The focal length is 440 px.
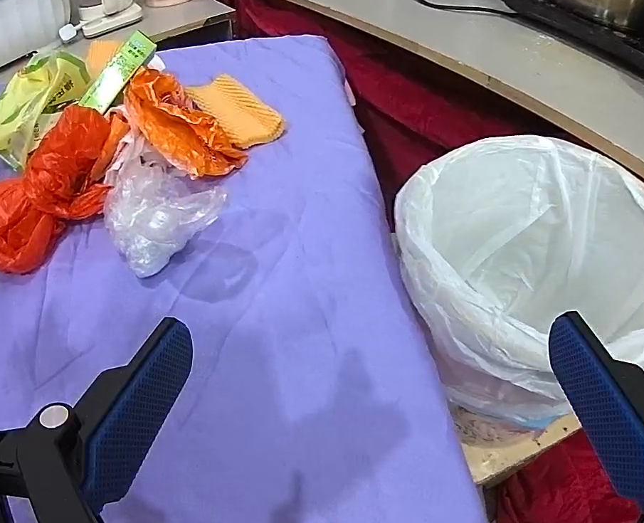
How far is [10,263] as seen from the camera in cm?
29.3

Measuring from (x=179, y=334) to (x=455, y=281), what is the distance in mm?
197

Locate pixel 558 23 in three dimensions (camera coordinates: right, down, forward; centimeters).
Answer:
(34.0, -34.0, 50.4)

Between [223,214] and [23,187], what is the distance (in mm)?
184

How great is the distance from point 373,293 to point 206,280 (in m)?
0.12

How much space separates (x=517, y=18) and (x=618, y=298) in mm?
486

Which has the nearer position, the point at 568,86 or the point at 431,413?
the point at 431,413

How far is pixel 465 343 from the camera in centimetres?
26.0

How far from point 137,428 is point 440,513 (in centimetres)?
19.8

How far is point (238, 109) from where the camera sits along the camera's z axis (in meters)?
0.45

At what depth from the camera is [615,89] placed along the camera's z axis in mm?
430

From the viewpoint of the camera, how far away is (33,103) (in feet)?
1.21

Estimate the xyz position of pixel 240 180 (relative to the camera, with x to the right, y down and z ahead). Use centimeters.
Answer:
(-7.4, -7.2, 39.1)

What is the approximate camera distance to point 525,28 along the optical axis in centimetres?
54.9

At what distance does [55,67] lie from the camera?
377mm

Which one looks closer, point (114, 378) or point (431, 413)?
point (114, 378)

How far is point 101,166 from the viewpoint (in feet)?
1.12

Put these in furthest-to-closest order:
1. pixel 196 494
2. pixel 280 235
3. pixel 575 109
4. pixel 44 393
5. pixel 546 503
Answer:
pixel 546 503
pixel 575 109
pixel 280 235
pixel 44 393
pixel 196 494

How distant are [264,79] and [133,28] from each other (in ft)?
1.57

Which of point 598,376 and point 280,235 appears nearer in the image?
point 598,376

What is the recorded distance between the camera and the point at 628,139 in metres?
0.36

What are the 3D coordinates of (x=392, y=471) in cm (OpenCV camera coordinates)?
(3.7, 12.3, 23.3)

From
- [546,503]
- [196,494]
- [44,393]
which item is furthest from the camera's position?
[546,503]
